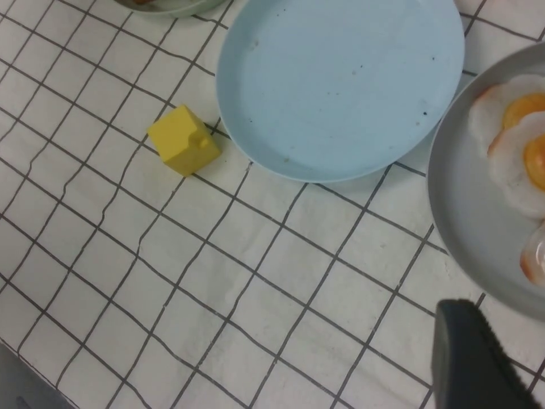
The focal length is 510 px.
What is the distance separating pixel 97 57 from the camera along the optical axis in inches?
19.29

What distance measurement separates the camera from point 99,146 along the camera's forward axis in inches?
18.13

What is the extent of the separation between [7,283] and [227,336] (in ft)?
0.695

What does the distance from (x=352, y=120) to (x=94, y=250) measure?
0.234 m

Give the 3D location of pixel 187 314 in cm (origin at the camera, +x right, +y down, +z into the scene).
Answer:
(-6.3, 8.2, 38.7)

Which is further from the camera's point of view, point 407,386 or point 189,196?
point 189,196

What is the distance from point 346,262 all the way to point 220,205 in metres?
0.110

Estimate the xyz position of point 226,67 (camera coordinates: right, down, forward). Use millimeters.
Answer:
(-37, -110, 419)

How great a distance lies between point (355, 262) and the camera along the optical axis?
1.155 ft

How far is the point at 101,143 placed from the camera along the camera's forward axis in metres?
0.460

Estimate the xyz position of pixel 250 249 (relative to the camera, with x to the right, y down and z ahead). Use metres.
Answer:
(-0.016, 0.034, 0.383)

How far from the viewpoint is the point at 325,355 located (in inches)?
13.49

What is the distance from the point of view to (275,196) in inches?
15.25

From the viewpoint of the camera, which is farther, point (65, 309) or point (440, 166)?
point (65, 309)

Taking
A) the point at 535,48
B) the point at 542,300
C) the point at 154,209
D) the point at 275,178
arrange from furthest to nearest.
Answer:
the point at 154,209, the point at 275,178, the point at 535,48, the point at 542,300

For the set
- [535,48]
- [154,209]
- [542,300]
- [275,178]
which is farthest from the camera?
[154,209]

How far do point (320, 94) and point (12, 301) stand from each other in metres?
0.308

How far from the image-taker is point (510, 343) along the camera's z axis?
305 millimetres

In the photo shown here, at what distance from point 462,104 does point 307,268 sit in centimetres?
15.4

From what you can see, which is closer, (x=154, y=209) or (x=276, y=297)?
(x=276, y=297)

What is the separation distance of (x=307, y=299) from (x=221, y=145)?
0.474 ft

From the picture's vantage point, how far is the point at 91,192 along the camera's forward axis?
1.474 ft

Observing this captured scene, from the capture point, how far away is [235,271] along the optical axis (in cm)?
38.3
